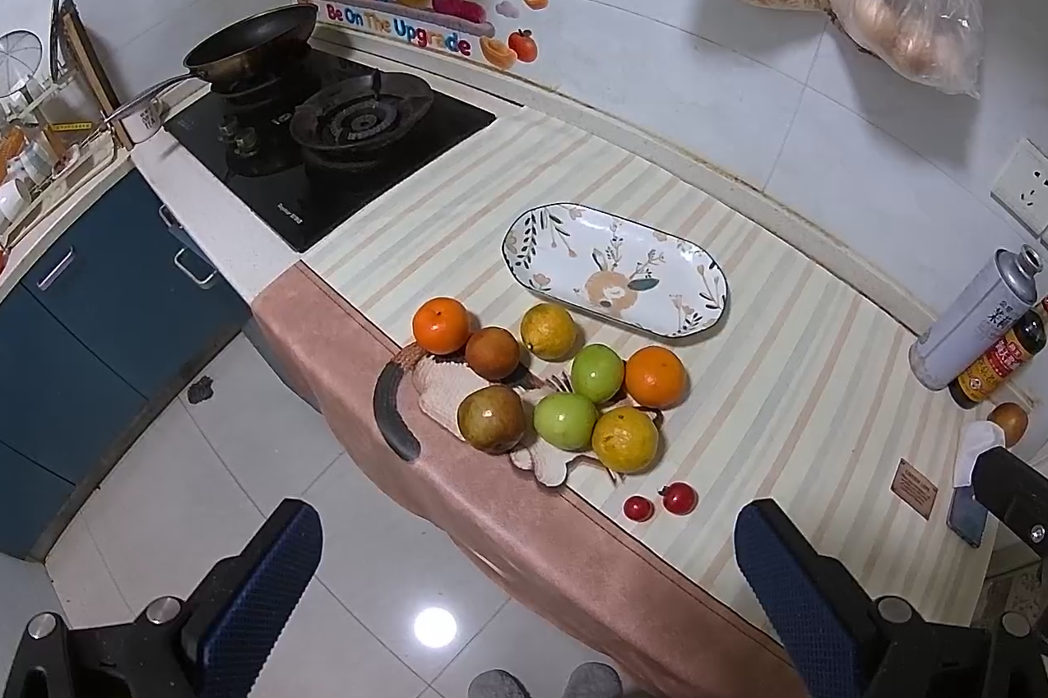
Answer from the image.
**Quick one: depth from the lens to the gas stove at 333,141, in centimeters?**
73.6 centimeters.

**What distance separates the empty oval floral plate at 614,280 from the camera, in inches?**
23.8 inches.

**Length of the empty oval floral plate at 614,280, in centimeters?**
28.8 centimeters.

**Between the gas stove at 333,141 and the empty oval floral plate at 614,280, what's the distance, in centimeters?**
51.5 centimeters.

